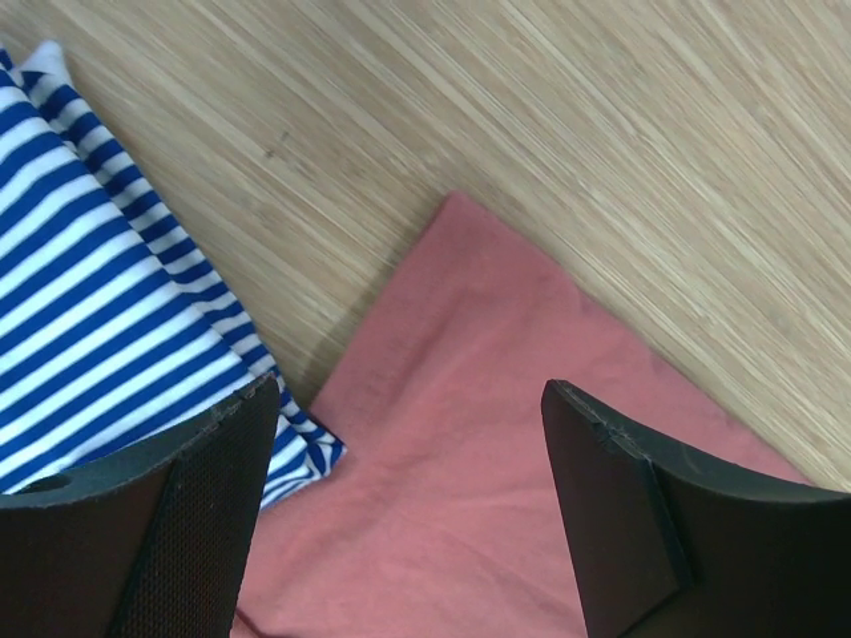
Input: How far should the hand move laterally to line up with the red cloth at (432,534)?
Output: 0.6 centimeters to the right
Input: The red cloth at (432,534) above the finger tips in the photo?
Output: no
